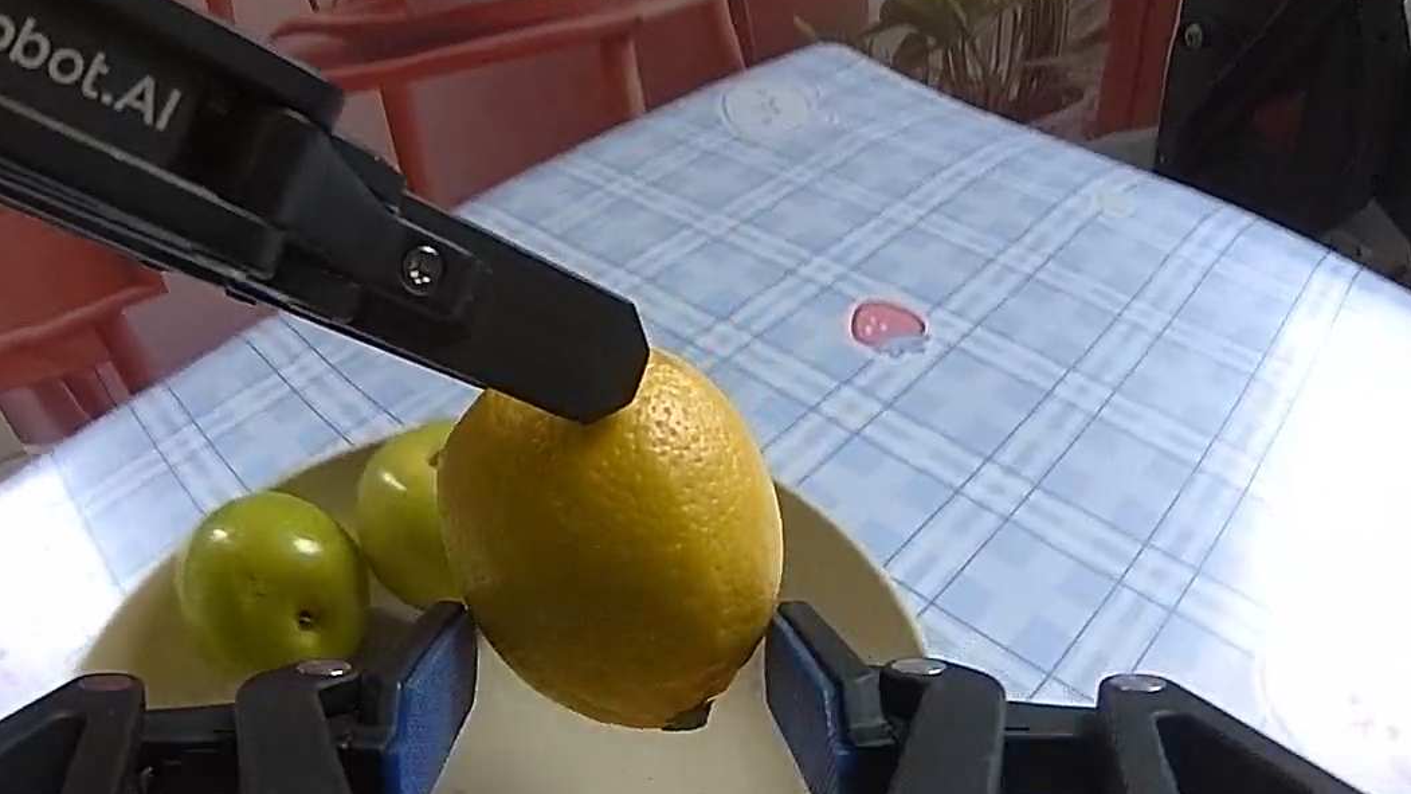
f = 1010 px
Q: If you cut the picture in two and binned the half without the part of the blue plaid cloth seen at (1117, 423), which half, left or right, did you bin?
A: left
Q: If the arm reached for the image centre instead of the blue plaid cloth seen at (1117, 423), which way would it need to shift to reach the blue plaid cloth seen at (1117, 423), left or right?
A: right
